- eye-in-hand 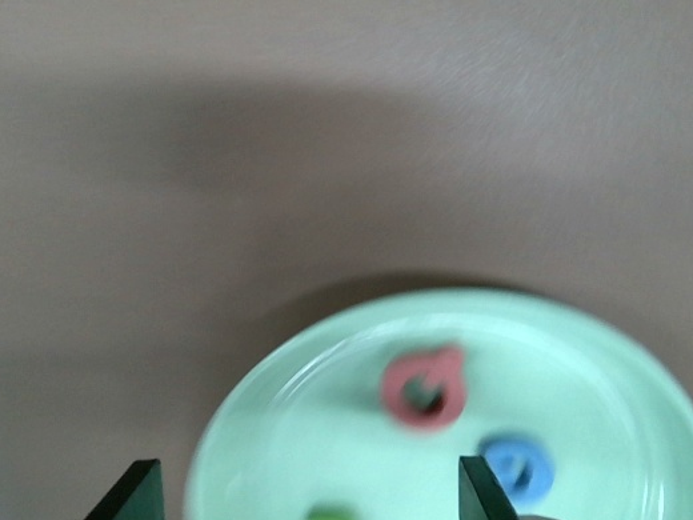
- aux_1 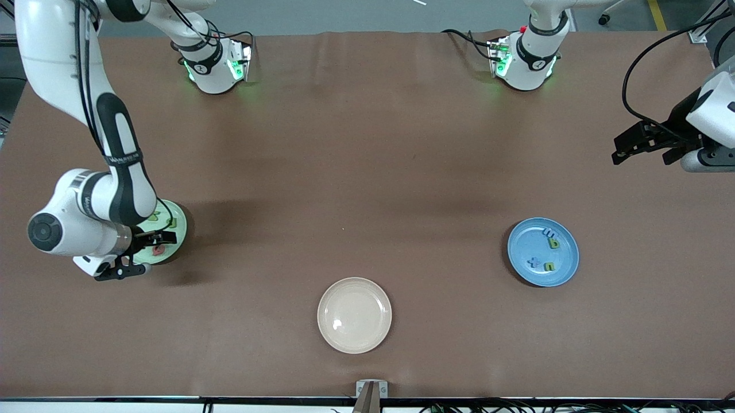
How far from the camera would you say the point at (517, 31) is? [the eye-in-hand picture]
Approximately 17.5 cm
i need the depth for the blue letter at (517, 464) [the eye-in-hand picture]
Approximately 21.4 cm
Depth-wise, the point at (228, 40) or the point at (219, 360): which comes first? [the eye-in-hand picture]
The point at (228, 40)
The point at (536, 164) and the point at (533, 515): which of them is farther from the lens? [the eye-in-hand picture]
The point at (533, 515)
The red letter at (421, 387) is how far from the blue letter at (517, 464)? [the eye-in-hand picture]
Approximately 5.8 cm
